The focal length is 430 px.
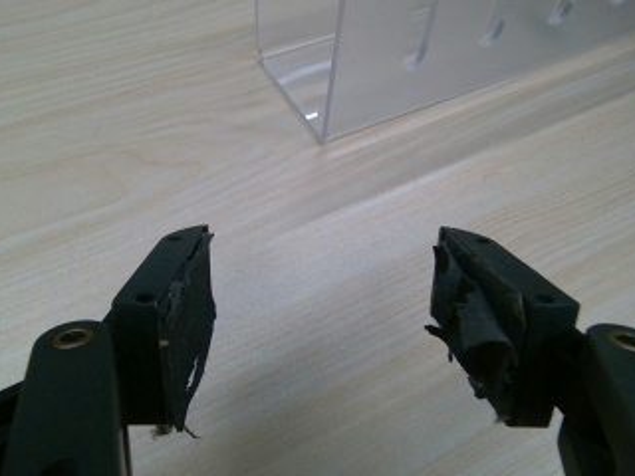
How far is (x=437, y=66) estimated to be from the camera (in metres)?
0.18

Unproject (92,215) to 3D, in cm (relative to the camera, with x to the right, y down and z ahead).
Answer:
(-8.9, -0.9, 16.3)

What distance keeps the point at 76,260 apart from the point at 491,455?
152 mm

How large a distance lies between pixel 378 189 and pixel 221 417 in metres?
0.11

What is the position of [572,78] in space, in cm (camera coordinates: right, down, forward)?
(13.2, -8.3, 23.1)

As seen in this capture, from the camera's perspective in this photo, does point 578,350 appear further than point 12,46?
No

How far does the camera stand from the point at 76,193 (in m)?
0.17

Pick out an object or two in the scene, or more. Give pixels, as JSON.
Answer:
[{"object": "clear plastic rack", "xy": [451, 52]}]

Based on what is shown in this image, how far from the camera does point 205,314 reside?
0.09 m

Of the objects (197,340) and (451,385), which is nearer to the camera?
(197,340)

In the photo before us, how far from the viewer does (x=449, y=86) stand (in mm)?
203

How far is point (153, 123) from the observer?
0.630 feet

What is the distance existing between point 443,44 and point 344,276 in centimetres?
10.1

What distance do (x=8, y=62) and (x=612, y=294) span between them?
29.0 centimetres

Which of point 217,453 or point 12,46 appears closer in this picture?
point 217,453

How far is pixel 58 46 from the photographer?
217 millimetres

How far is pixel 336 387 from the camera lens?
137mm

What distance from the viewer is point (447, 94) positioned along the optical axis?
0.683 feet
